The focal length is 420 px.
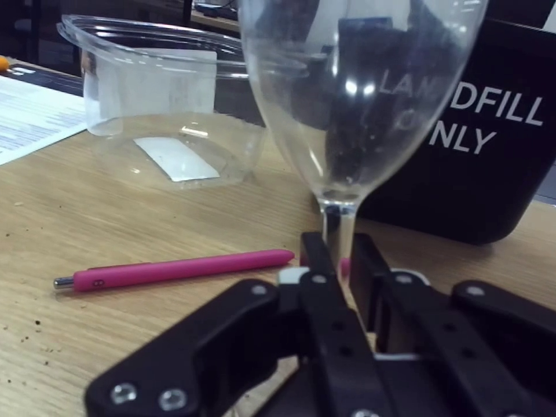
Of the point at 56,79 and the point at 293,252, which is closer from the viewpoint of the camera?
the point at 293,252

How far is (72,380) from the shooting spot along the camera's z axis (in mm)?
182

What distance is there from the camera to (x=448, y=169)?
336 mm

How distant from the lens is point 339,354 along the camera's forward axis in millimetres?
88

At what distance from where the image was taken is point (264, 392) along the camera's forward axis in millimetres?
196

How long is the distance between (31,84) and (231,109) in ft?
1.138

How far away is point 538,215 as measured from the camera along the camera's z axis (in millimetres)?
475

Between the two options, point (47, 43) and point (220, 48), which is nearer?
point (220, 48)

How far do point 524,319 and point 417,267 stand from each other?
22.2 centimetres

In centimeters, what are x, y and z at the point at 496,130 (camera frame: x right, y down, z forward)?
(15.8, -5.6, 31.3)

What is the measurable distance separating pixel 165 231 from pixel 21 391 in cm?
14.3

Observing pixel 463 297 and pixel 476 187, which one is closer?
pixel 463 297

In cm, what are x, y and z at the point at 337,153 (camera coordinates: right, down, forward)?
(1.9, -1.8, 14.1)

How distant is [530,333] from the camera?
0.107m

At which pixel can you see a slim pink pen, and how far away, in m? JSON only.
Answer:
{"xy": [182, 270], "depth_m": 0.251}

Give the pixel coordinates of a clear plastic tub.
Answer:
(159, 110)

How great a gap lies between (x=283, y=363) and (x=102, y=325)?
3.69 inches

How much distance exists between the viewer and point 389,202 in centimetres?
36.2

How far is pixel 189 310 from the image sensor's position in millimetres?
235
